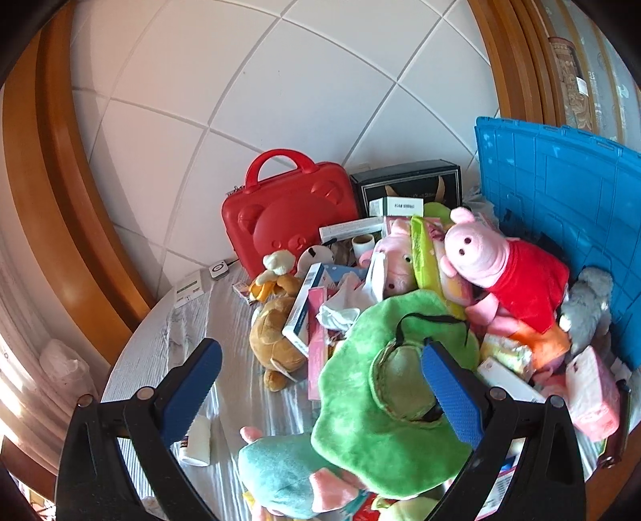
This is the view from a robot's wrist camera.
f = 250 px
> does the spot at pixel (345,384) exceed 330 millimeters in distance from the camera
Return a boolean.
False
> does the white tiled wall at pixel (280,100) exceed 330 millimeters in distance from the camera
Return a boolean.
True
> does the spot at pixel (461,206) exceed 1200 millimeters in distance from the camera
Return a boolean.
False
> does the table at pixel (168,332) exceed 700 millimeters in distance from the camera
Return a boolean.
False
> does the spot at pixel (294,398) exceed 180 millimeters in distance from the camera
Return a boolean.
True
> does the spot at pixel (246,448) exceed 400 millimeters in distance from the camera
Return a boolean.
False
